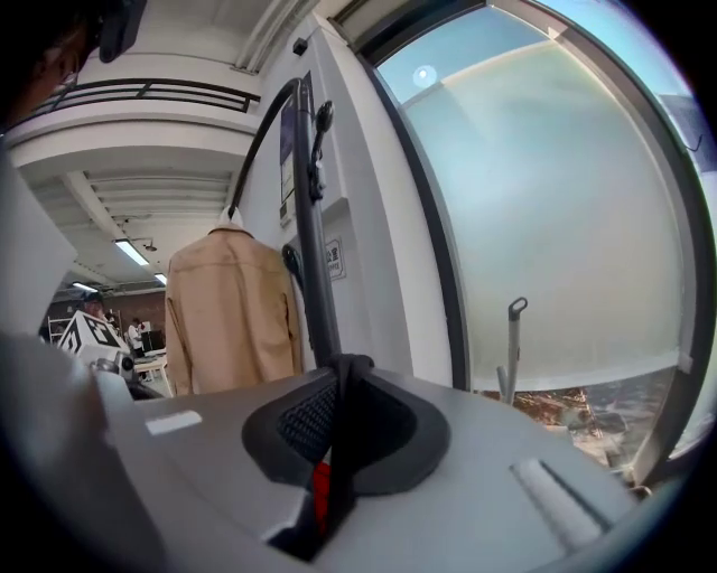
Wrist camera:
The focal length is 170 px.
Question: Which is closest to the camera between pixel 334,341 and pixel 271,250? Reply in plain English.
Answer: The nearer one is pixel 334,341.

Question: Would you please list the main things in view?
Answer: There is a garment hanging from a curved black pole, a large window with a pale covering, a white wall with a sign, an upper railing, ceiling lights and part of a grey gripper.

Question: How much distance separates the camera from pixel 427,144? Use cm. Reply in plain English.
Answer: I'd estimate 54.7 centimetres.

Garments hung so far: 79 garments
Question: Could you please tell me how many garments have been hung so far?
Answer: So far, 79 garments have been hung.

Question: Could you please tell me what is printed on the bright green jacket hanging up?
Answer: The jacket is tan, not green, and looks plain.

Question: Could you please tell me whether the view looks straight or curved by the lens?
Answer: Curved, with dark rounded corners.

Question: Work out how far pixel 465,262 is from the camera's viewpoint. Use cm. Reply in plain English.
Answer: 50.9 centimetres or so.

Question: How far from the camera would you say the pole at 317,257 is? Use cm. Reply in plain English.
Answer: 14.7 centimetres from the camera.

